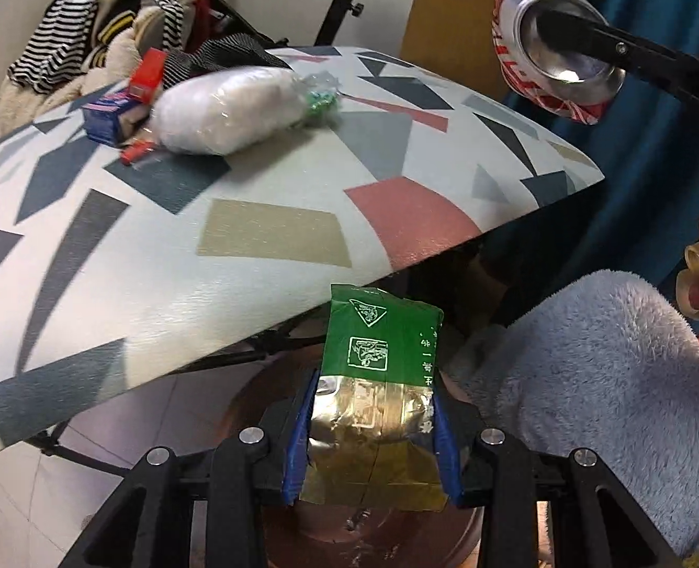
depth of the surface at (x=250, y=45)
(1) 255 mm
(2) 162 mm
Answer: 1
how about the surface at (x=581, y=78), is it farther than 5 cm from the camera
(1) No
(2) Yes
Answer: 2
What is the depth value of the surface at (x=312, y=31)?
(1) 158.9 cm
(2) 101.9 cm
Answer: 2
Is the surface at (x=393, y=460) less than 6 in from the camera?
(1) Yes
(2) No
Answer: 1
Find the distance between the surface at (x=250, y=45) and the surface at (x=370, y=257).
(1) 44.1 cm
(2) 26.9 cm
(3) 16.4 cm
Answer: 2
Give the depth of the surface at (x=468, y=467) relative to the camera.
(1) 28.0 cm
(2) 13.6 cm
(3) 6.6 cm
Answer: 3
